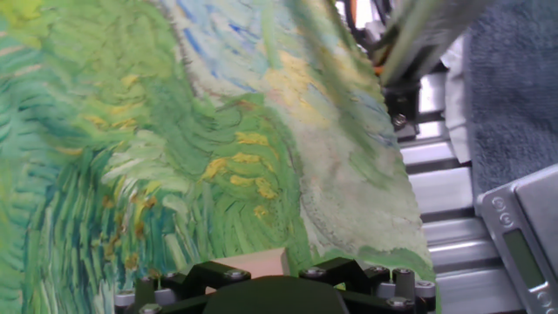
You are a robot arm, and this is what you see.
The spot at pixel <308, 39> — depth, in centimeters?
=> 31.4 cm.
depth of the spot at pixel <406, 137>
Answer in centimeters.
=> 31.2 cm.
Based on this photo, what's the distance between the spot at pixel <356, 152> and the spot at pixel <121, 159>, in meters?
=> 0.192 m.
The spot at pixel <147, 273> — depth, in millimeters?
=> 314 mm.
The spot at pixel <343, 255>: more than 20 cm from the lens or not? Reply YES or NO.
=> YES.
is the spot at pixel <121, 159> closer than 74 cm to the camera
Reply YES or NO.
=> YES.
